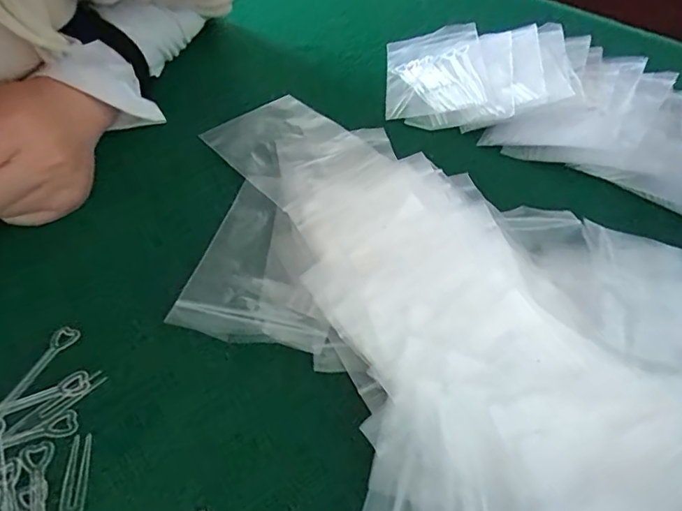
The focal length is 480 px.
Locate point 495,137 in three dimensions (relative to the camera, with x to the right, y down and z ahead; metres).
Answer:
(0.114, -0.088, 0.357)

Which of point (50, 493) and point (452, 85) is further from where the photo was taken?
point (452, 85)

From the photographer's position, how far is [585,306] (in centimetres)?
24.6

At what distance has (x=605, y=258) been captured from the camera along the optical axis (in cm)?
26.9

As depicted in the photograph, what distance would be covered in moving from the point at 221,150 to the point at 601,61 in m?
0.313

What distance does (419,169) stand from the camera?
0.281 meters

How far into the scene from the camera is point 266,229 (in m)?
0.289

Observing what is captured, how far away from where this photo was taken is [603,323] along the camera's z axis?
0.786ft

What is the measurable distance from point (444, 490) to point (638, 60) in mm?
370

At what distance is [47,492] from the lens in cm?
19.1

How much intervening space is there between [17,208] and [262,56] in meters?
0.283

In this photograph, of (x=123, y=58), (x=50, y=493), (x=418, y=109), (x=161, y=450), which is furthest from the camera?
(x=418, y=109)

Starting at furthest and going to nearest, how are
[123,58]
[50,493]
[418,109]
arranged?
[418,109] → [123,58] → [50,493]

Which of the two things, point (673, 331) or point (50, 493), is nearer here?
point (50, 493)

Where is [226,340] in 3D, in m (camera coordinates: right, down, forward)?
(-0.059, 0.043, 0.246)

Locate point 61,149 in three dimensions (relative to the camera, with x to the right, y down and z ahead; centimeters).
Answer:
(-15.2, -5.8, 26.3)

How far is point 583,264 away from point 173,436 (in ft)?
0.764

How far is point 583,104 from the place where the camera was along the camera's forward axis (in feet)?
1.147

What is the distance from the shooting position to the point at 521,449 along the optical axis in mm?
193

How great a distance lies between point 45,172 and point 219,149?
0.373 ft

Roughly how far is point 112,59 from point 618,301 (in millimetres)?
350

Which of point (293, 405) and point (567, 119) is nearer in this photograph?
point (293, 405)

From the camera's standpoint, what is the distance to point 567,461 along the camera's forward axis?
0.192 metres
